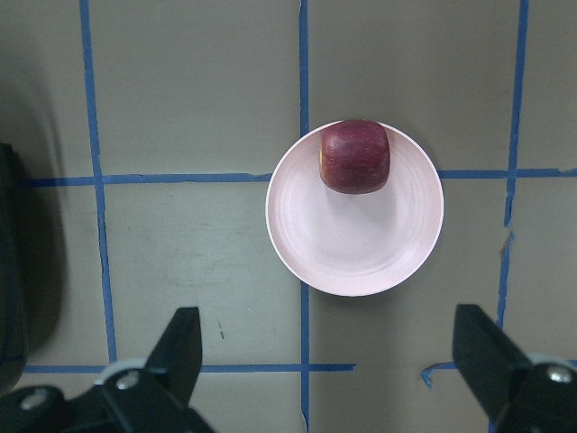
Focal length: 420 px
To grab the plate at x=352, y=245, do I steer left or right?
Right
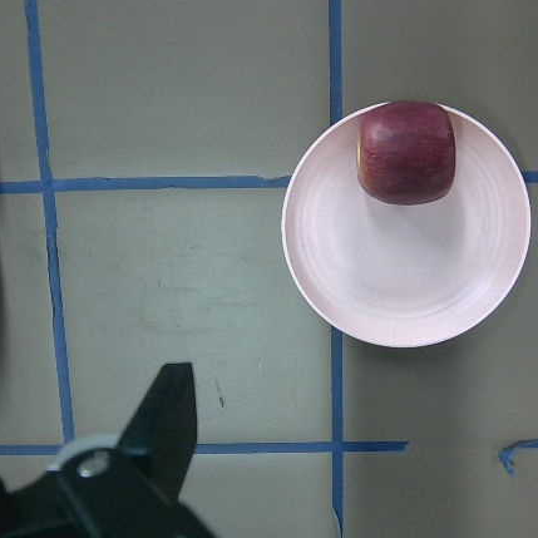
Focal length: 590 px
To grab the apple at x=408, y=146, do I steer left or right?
Right
